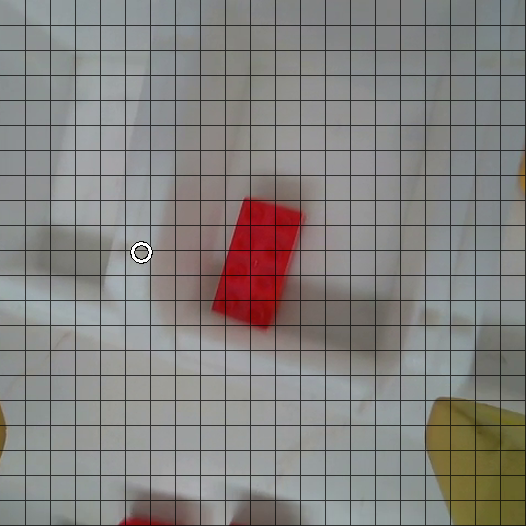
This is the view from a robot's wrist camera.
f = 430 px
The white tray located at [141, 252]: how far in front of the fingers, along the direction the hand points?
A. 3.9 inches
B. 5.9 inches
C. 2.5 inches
A. 3.9 inches

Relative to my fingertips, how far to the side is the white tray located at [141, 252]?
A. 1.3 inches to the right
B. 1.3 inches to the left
B. 1.3 inches to the left

